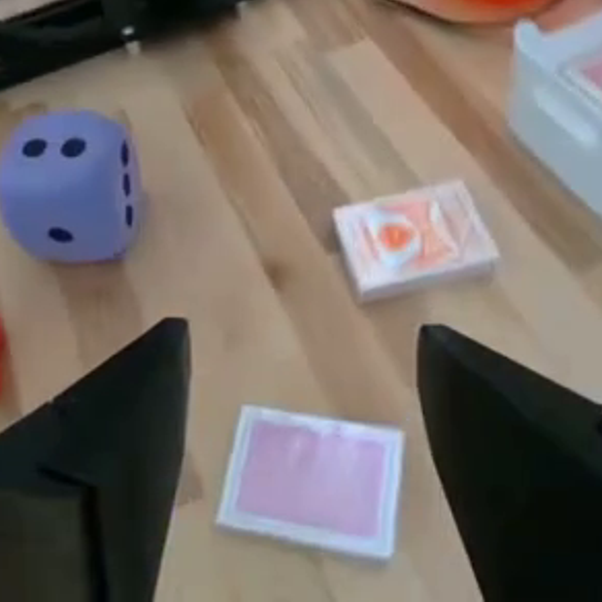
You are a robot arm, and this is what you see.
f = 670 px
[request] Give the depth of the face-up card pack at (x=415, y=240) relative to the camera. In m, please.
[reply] 0.435 metres
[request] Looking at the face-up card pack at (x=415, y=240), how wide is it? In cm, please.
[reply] 9.3 centimetres
